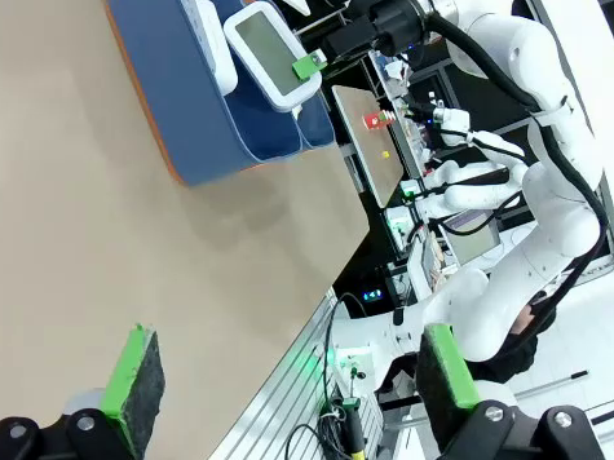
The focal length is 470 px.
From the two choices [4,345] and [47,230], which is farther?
[47,230]

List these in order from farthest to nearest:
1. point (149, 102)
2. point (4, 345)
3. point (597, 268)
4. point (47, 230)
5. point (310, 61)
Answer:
1. point (597, 268)
2. point (310, 61)
3. point (149, 102)
4. point (47, 230)
5. point (4, 345)

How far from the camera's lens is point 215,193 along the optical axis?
0.567 m

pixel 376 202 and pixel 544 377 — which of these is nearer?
pixel 376 202

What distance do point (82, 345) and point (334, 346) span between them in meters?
0.809

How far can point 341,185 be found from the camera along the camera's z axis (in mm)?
1104

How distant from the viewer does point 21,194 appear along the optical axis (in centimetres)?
30.4

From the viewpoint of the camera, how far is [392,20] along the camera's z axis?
1.731 feet

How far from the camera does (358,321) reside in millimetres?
1114

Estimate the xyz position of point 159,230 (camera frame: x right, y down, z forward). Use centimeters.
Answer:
(-14.5, 0.1, 44.8)

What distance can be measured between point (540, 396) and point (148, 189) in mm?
2919

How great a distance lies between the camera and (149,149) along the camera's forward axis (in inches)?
18.58

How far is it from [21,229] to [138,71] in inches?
9.89

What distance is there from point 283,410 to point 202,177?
51.2 cm

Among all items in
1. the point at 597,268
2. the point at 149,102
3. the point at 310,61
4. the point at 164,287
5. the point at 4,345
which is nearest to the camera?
the point at 4,345

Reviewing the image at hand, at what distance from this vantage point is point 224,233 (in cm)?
55.9

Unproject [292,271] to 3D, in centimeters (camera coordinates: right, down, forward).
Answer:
(-2.1, 6.3, 69.9)

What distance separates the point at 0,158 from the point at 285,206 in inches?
19.64

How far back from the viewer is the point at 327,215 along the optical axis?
93.9cm

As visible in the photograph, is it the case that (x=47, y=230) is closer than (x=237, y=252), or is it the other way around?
(x=47, y=230)

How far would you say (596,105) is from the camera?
324.6 cm

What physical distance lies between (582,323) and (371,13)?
3.406m

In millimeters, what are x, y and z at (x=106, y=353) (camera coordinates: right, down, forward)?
(-156, 99, 337)
